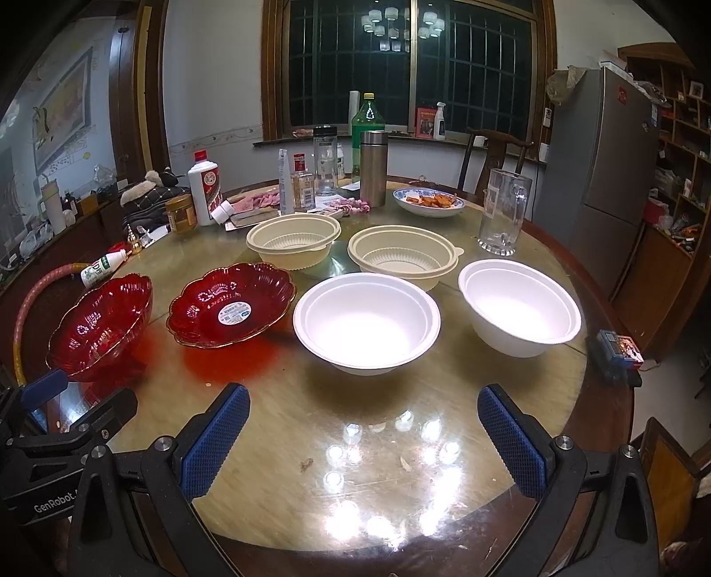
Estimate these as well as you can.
camera range to the tabletop @ (x=355, y=444) - 22.7 centimeters
the point at (x=237, y=457) camera depth - 20.6 centimeters
the point at (x=156, y=351) compared to the point at (x=320, y=449), nearer - the point at (x=320, y=449)
